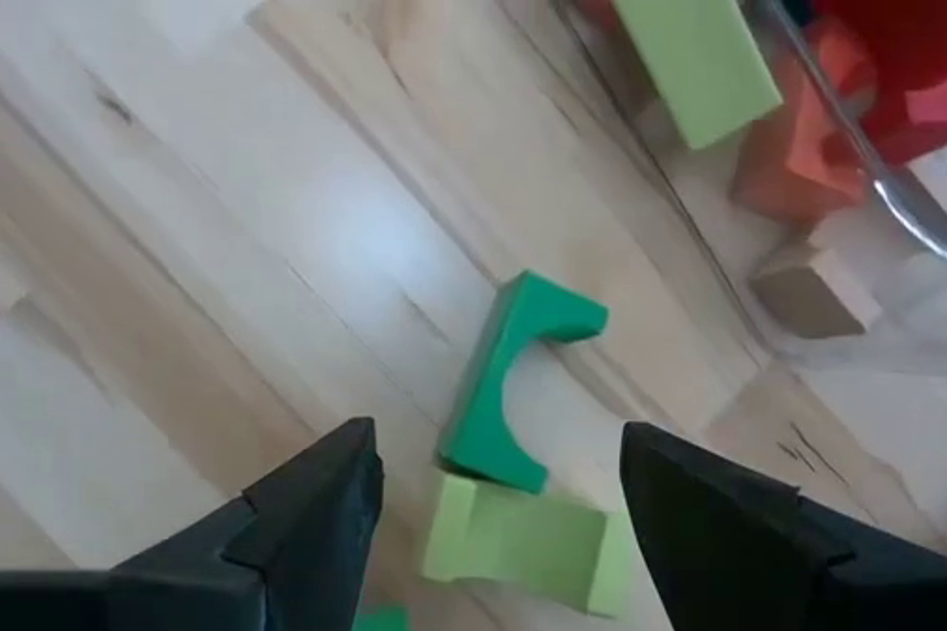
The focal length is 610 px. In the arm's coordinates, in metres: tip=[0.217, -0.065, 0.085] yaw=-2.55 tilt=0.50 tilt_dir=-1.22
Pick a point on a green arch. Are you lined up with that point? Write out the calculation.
Green arch: at (487, 397)
Going straight down, the gripper lands at: (459, 436)
Gap right in the image ≈ 0.008 m
Gap up in the image ≈ 0.012 m
Image right, in the arm's axes = (cos(yaw), sin(yaw)) = (cos(-2.55), sin(-2.55)) = (-0.830, -0.558)
Image up, in the arm's axes = (-sin(yaw), cos(yaw)) = (0.558, -0.830)
Move = gap right · image right + gap up · image up = 0.008 · (-0.830, -0.558) + 0.012 · (0.558, -0.830) = (0.000, -0.014) m
Target = tip + move = (0.217, -0.065) + (0.000, -0.014) = (0.217, -0.079) m
Length of the move = √(0.000² + (-0.014)²) = 0.014 m
Lined up (within 0.02 m)? 0.014 < 0.02, so yes
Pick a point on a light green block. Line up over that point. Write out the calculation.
Light green block: at (523, 543)
Going straight down, the gripper lands at: (459, 436)
Gap right in the image ≈ 0.018 m
Gap up in the image ≈ -0.030 m
Image right, in the arm's axes = (cos(yaw), sin(yaw)) = (cos(-2.55), sin(-2.55)) = (-0.830, -0.558)
Image up, in the arm's axes = (-sin(yaw), cos(yaw)) = (0.558, -0.830)
Move = gap right · image right + gap up · image up = 0.018 · (-0.830, -0.558) + (-0.030) · (0.558, -0.830) = (-0.032, 0.015) m
Target = tip + move = (0.217, -0.065) + (-0.032, 0.015) = (0.185, -0.050) m
Length of the move = √((-0.032)² + 0.015²) = 0.035 m
Lined up before moving (within 0.02 m)? 0.035 ≥ 0.02, so no
